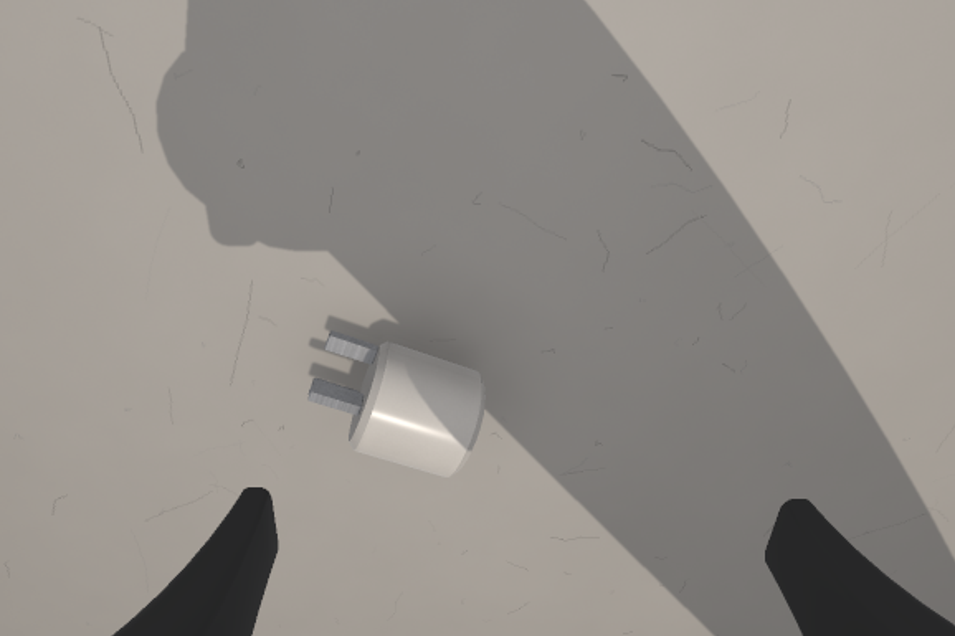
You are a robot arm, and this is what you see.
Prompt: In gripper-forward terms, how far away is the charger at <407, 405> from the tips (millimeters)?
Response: 88 millimeters.

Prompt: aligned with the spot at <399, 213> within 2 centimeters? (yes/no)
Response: No.

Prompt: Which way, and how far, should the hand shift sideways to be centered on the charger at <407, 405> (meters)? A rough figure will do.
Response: 0.03 meters left.

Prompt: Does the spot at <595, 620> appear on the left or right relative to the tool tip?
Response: Right.

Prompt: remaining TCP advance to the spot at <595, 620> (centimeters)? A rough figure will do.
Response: 13 centimeters.

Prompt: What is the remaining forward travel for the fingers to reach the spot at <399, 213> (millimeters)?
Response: 124 millimeters.

